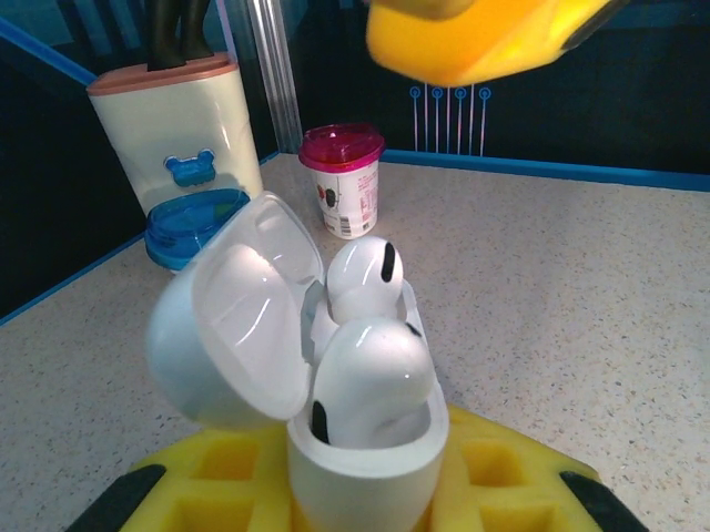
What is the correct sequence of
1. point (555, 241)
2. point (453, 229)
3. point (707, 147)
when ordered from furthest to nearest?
point (707, 147) → point (453, 229) → point (555, 241)

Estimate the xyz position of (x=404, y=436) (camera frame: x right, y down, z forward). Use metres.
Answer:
(0.006, 0.021, 0.054)

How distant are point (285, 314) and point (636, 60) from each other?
2.101 feet

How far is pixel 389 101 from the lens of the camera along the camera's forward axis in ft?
2.33

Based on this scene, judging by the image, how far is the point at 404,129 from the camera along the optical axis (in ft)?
2.38

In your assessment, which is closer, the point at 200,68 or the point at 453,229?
the point at 200,68

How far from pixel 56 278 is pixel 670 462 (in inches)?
24.39

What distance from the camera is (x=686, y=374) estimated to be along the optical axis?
11.83 inches

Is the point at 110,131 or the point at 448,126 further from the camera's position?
the point at 448,126

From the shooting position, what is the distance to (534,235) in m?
0.47

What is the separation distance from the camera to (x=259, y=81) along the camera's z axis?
0.75m

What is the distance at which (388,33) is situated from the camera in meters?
0.06

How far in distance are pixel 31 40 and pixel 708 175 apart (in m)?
0.82

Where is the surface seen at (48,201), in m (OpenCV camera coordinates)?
(-0.356, -0.075, 0.496)

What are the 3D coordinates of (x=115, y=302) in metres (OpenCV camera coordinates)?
(-0.253, 0.039, 0.453)

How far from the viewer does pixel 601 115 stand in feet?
1.89

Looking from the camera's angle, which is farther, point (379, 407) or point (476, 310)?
point (476, 310)

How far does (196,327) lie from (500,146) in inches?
27.30

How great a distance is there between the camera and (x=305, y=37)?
71.8 centimetres

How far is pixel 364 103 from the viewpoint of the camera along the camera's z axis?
0.73 meters

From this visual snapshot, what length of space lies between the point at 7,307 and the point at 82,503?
0.32 meters

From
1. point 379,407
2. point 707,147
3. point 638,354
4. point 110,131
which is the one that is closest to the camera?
point 379,407

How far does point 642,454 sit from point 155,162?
436 millimetres
